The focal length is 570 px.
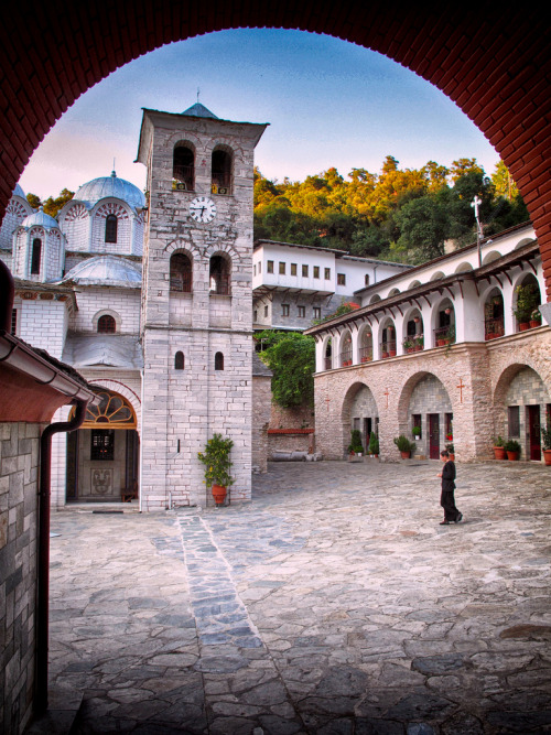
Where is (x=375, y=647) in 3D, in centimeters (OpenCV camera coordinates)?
(102, 286, 586)

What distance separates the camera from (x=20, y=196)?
3177 cm

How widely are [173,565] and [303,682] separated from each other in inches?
196

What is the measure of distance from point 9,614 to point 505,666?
13.9ft

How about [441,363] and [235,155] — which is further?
[441,363]

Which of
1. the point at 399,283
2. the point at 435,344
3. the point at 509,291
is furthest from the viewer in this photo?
the point at 399,283

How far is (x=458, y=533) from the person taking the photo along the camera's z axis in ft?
35.4

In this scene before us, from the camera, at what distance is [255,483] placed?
70.8 feet

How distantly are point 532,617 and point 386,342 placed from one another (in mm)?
25993

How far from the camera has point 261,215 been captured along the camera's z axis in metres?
50.4

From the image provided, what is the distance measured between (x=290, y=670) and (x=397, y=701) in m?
1.12

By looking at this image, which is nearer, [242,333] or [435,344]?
[242,333]

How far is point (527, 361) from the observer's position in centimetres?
1956

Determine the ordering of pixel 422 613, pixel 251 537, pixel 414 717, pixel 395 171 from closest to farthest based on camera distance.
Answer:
1. pixel 414 717
2. pixel 422 613
3. pixel 251 537
4. pixel 395 171

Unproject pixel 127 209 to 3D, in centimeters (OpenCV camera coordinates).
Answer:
(-753, -800, 2916)

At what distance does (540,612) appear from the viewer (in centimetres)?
648

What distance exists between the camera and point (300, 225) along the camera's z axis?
50.6 metres

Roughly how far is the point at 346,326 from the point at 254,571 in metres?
24.3

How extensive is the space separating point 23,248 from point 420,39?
26.1 m

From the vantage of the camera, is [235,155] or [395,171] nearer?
[235,155]

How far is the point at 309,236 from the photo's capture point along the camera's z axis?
49969 millimetres

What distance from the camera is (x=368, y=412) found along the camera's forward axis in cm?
3038

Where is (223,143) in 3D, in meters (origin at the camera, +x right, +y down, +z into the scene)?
(-1.67, -7.12, 18.28)
